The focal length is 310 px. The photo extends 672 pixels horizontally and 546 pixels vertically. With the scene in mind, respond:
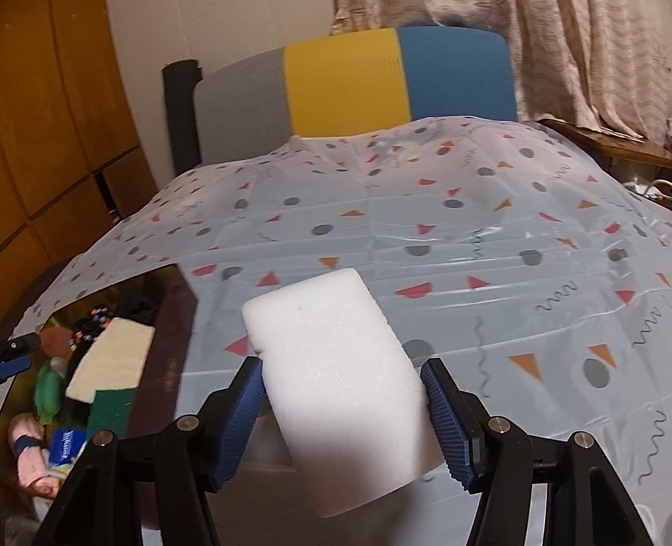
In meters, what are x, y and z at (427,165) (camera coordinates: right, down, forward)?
(0.184, -0.217, 0.579)

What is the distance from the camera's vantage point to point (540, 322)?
0.236 meters

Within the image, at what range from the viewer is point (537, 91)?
84.0 cm

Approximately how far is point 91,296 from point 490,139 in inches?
29.17

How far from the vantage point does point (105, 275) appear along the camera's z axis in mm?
466

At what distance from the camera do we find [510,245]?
1.079ft

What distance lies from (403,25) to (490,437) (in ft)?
3.883

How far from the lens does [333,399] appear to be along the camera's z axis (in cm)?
10.3

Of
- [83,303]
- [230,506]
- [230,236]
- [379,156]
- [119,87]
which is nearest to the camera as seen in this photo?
[230,506]

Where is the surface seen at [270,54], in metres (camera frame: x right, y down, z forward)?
(-0.227, -0.745, 0.845)

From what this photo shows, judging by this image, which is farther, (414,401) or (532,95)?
(532,95)

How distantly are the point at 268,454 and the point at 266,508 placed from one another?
4.0cm

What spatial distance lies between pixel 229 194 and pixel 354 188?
10.25 inches

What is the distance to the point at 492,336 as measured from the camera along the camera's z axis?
238 mm

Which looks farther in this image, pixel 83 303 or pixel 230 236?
pixel 230 236

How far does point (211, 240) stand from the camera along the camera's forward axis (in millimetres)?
464

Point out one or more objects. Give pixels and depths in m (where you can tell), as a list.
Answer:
- tray [173, 347]: 0.254 m
- bottle [47, 390]
- patterned tablecloth [495, 251]: 0.326 m
- white foam block [339, 382]: 0.108 m

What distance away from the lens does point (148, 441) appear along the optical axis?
0.066 m
